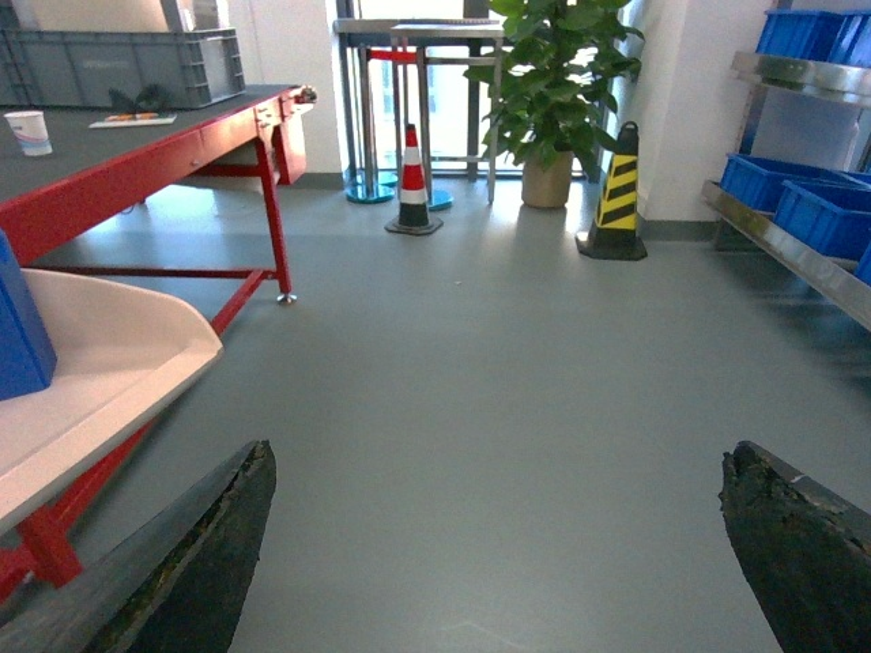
Is the tray at pixel <95, 380> positioned to the left or right of the gripper in this frame? Left.
From the fingertips, how far forward (along the gripper axis) is the tray at pixel <95, 380>? 16 cm.
